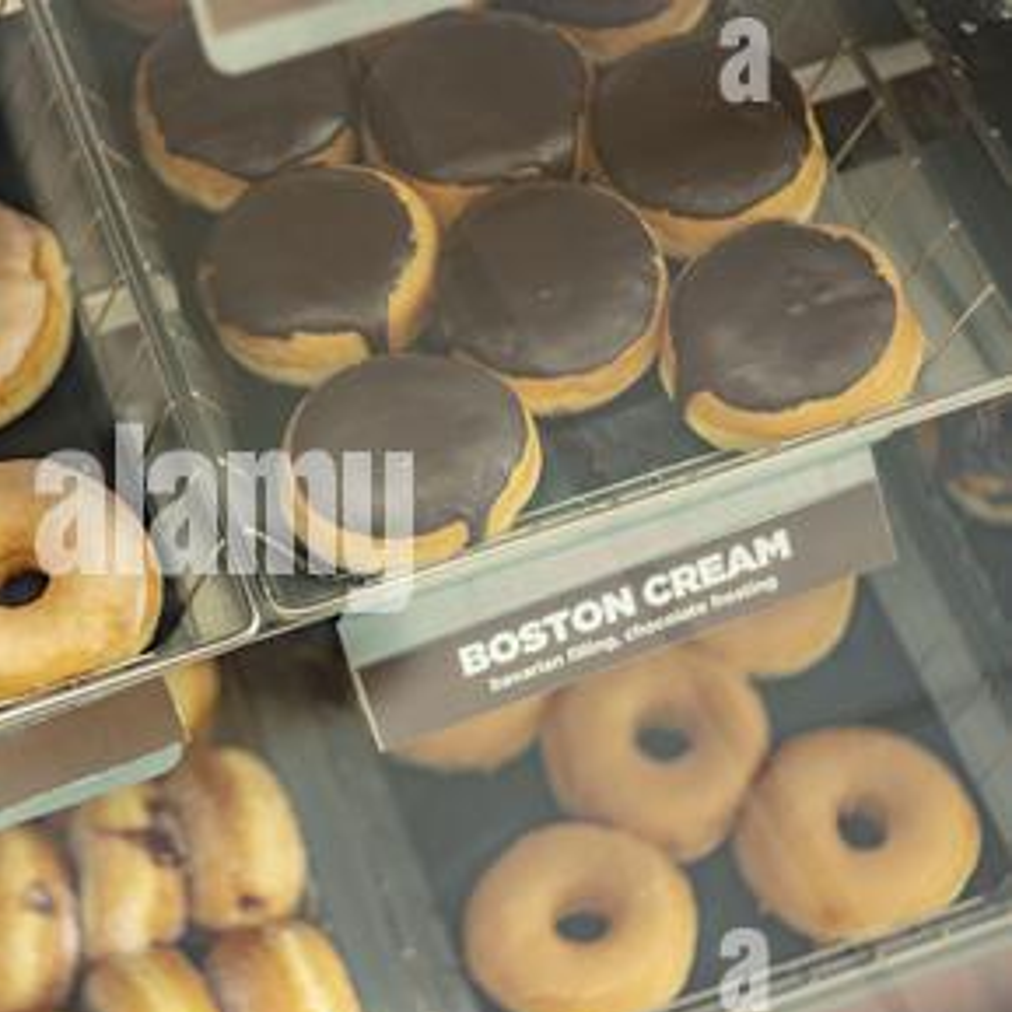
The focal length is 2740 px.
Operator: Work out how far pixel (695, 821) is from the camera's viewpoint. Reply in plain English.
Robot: Along the camera's viewing axis, pixel (695, 821) is 41.2 inches out.
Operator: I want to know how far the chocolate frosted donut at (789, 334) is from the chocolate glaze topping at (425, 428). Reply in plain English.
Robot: The chocolate glaze topping at (425, 428) lies at a distance from the chocolate frosted donut at (789, 334) of about 5.1 inches.
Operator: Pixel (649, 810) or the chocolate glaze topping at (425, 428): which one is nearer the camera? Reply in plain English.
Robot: Checking pixel (649, 810) against the chocolate glaze topping at (425, 428), the one with less depth is the chocolate glaze topping at (425, 428).
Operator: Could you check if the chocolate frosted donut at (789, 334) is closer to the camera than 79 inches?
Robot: yes
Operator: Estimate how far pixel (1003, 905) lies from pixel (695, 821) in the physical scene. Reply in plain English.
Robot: Pixel (695, 821) and pixel (1003, 905) are 4.6 inches apart.
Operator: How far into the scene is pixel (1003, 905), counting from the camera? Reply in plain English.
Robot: Judging by eye, pixel (1003, 905) is 39.2 inches from the camera.
